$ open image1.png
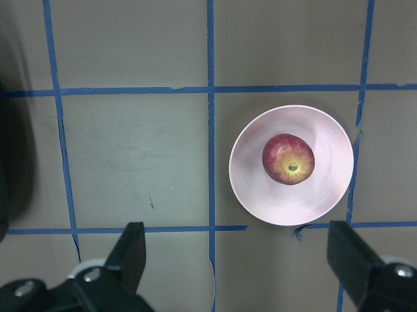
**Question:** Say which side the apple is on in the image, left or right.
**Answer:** right

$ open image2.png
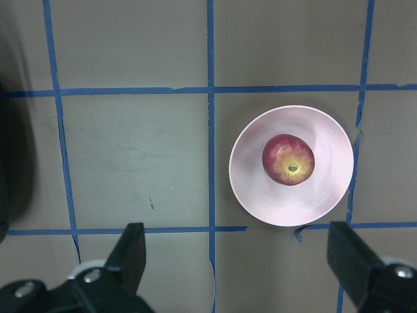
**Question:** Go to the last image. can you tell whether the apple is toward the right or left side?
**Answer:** right

